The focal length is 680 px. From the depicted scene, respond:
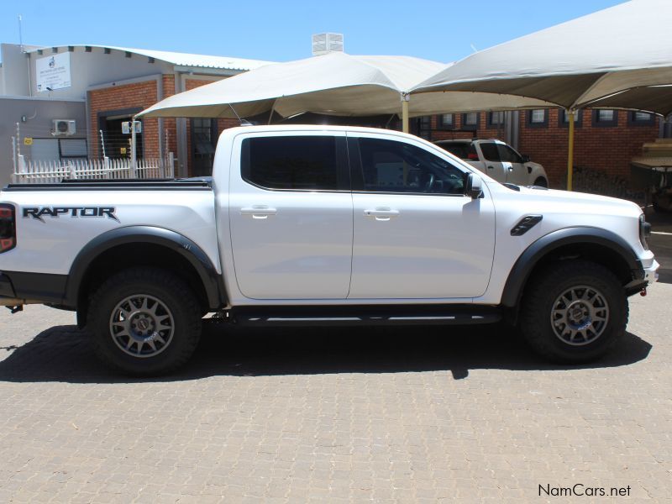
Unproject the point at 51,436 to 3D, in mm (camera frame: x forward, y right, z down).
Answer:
(4297, -1805, 1170)

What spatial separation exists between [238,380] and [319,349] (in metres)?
1.02

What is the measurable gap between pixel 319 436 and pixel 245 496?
0.80 metres

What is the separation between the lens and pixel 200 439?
4.21 meters

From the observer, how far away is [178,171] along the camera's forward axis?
18.3 meters

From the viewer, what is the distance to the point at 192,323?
5.28 m

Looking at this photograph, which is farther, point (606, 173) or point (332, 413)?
point (606, 173)

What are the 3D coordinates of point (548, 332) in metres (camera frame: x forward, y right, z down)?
(5.45, 1.71, 0.65)

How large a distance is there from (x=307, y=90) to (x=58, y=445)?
935 cm

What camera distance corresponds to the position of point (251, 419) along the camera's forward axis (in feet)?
14.8

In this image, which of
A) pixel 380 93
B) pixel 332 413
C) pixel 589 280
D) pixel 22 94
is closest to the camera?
pixel 332 413

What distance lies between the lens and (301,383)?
5.23 meters

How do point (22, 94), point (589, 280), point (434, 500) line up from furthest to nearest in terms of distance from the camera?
point (22, 94)
point (589, 280)
point (434, 500)

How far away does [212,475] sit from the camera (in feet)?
12.3

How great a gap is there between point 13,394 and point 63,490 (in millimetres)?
1800

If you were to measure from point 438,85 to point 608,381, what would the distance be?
670 centimetres

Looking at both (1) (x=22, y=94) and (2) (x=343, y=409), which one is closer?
(2) (x=343, y=409)

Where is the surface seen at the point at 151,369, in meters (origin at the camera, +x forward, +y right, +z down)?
(5.29, -1.44, 0.92)

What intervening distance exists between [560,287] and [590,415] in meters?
1.19

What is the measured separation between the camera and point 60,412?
15.4 feet

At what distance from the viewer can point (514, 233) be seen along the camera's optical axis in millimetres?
5352

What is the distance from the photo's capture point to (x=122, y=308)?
17.2 feet

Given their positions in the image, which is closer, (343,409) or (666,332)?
(343,409)
